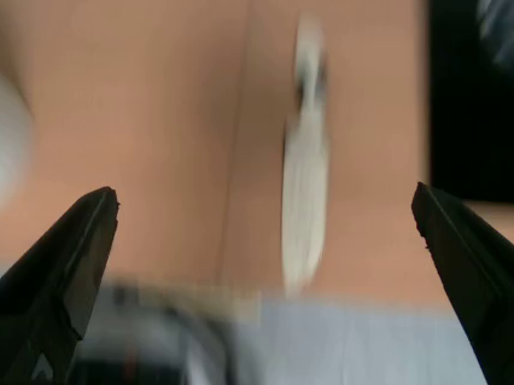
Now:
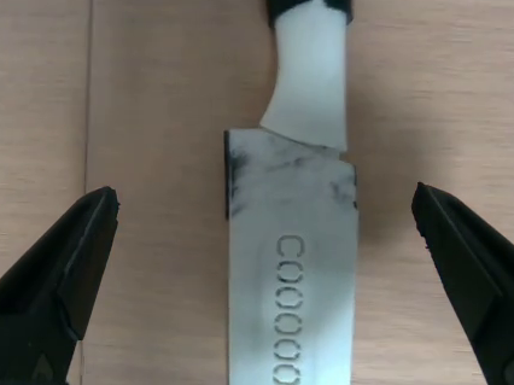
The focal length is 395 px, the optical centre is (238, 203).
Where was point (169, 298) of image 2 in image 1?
[258, 199]
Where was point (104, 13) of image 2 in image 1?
[239, 102]
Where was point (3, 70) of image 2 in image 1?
[201, 119]
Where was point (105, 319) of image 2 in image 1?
[233, 206]
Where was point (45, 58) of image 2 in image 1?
[217, 115]
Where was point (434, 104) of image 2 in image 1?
[359, 134]
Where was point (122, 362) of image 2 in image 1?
[238, 222]
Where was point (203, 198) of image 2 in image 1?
[272, 164]
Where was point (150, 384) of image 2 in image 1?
[249, 231]
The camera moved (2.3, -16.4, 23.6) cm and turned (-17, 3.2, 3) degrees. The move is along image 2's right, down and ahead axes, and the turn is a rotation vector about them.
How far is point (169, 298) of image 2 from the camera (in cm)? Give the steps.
In image 1: (258, 199)
Lens distortion: small
Corrected for the turn = (258, 199) rotated by (17, -3.2, -3) degrees = (233, 77)
Shift in y = 77 - 298 = -221 px
Pixels from centre = 77 - 203 = -126 px
Depth = (focal length × move down - pixels from centre × move ahead) / shift = (395 × (-16.4) - (-126) × 23.6) / (-221) = (-6478 - (-2973.6)) / (-221) = -3504.4 / (-221) = 15.9 cm
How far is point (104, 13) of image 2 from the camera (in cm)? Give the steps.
In image 1: (239, 102)
Lens distortion: small
Corrected for the turn = (239, 102) rotated by (17, -3.2, -3) degrees = (206, -37)
Shift in x = 206 - 104 = 102 px
Pixels from centre = 206 - 238 = -32 px
Depth = (focal length × move right - pixels from centre × move ahead) / shift = (395 × 2.3 - (-32) × 23.6) / 102 = (908.5 - (-755.2)) / 102 = 1663.7 / 102 = 16.3 cm
